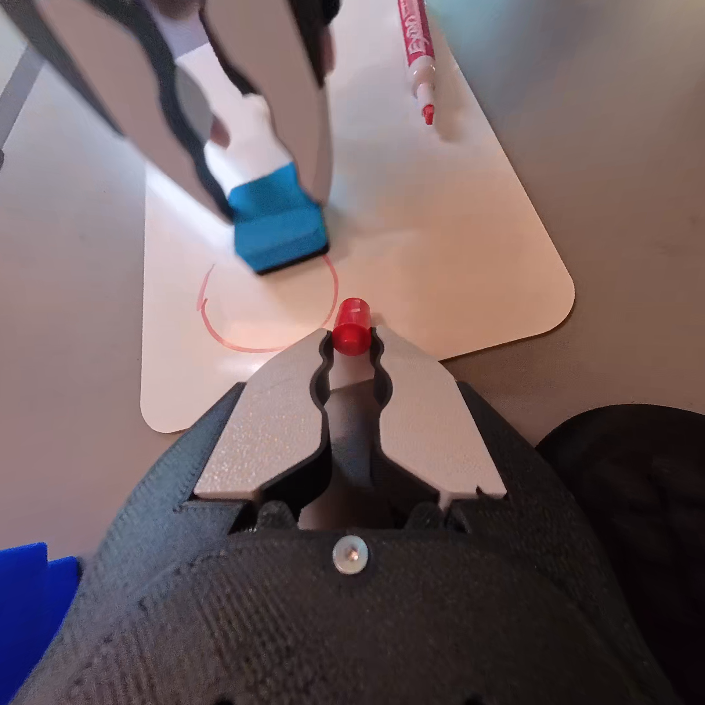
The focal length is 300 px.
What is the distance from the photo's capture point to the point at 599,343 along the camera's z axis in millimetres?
126

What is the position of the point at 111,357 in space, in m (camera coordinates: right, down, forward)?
(-0.152, 0.003, 0.186)

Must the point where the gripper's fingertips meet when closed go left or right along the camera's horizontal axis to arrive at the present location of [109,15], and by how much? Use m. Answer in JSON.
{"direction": "left", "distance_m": 0.078}

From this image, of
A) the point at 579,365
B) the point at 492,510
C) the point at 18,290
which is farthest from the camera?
the point at 18,290

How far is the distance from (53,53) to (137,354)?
13.5cm

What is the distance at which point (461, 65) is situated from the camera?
186mm

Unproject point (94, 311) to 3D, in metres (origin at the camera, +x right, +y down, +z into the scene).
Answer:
(-0.174, -0.027, 0.200)

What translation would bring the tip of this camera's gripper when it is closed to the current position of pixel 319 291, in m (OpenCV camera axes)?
(-0.018, -0.025, 0.020)

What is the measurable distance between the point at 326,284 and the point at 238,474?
0.387 feet

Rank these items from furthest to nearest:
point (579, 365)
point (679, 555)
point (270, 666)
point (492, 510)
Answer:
point (579, 365)
point (679, 555)
point (492, 510)
point (270, 666)

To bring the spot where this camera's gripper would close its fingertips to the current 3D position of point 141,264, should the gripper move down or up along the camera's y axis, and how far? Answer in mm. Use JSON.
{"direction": "up", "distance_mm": 51}

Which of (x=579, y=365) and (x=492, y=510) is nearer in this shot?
(x=492, y=510)

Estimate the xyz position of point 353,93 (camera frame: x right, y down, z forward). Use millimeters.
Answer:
(1, -175, 200)

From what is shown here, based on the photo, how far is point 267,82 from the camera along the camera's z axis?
110mm

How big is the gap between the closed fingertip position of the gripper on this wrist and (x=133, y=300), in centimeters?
15.4

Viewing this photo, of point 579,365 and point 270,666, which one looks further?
point 579,365

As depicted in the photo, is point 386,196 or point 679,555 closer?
point 679,555

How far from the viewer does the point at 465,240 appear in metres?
0.153

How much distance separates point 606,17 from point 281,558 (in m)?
0.303

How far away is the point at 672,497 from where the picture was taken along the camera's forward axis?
0.307ft

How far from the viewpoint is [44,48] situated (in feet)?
0.331

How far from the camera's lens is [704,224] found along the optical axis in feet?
0.425

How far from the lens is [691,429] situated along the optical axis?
0.098 m

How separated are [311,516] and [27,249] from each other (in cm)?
30.5

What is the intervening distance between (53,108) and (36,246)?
0.562ft

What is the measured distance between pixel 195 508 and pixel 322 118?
0.143 meters

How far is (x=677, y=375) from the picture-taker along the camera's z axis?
117mm
